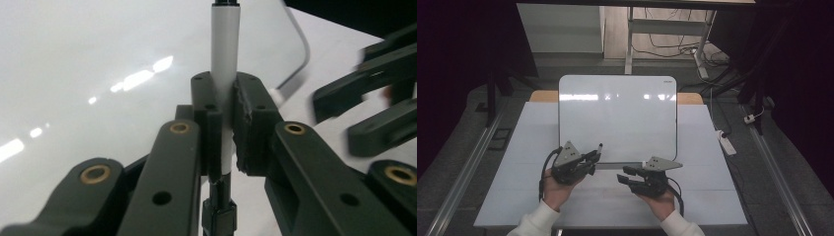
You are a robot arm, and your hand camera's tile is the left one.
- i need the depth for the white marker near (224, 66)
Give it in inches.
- 4.0in.
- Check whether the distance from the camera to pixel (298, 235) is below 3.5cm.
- Nope.
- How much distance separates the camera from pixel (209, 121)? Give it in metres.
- 0.081m.
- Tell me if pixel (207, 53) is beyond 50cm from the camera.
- Nope.
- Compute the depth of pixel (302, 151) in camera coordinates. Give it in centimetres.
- 6.8cm.
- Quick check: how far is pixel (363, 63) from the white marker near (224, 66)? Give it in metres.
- 0.128m.
